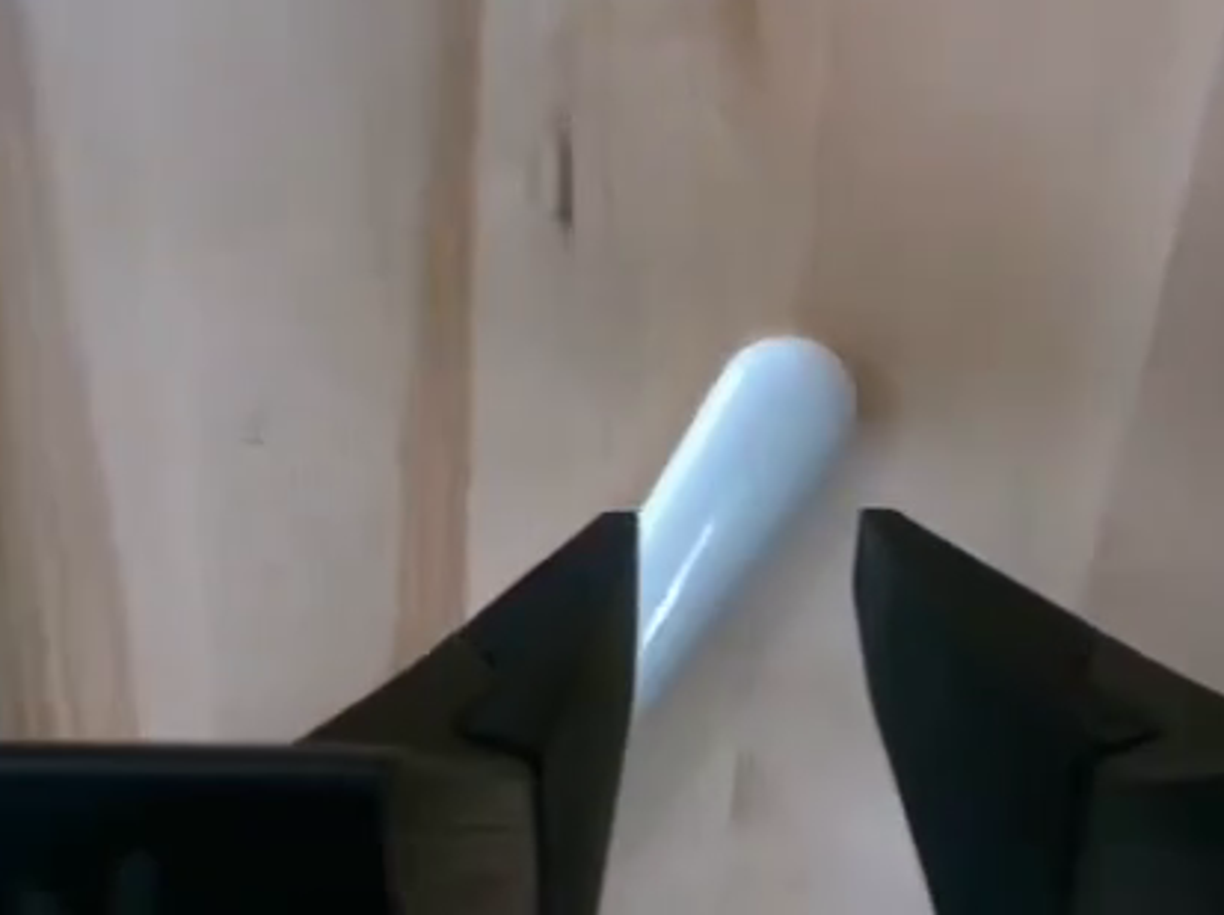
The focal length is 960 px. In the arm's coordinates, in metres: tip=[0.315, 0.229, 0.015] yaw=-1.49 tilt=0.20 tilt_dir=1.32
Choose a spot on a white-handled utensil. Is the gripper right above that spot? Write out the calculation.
White-handled utensil: pixel (727, 484)
Spot straight below the gripper: (771, 517)
Error right in the image: about -0.006 m
Error up in the image: about 0.004 m
Image right, in the arm's axes = (cos(yaw), sin(yaw)) = (cos(-1.49), sin(-1.49)) = (0.081, -0.997)
Image up, in the arm's axes = (-sin(yaw), cos(yaw)) = (0.997, 0.081)
Move = error right * image right + error up * image up = -0.006 * (0.081, -0.997) + 0.004 * (0.997, 0.081) = (0.004, 0.006) m
New position = tip + move = (0.315, 0.229) + (0.004, 0.006) = (0.319, 0.235) m
Length of the move = sqrt(0.004^2 + 0.006^2) = 0.007 m
Lined up (within 0.02 m)? 0.007 < 0.02, so yes
